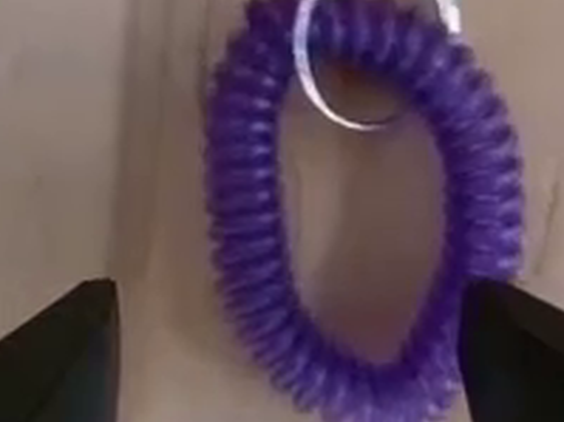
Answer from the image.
distance camera the spot at (364, 63)
(in cm) Answer in a sentence. That's 12.4 cm.
What's the camera depth reading for the spot at (66, 52) (cm)? Answer in a sentence. Its depth is about 12.7 cm.
Compute the depth of the spot at (199, 182) in camera coordinates. (in cm) Tell me briefly. 12.9 cm.
How far off is the spot at (199, 182) from the spot at (301, 177) (cm)? Tell me briefly. approx 1.4 cm
Work out how far the spot at (188, 380) is from the camera's viewpoint. (in cm) Answer in a sentence. It's 13.0 cm away.
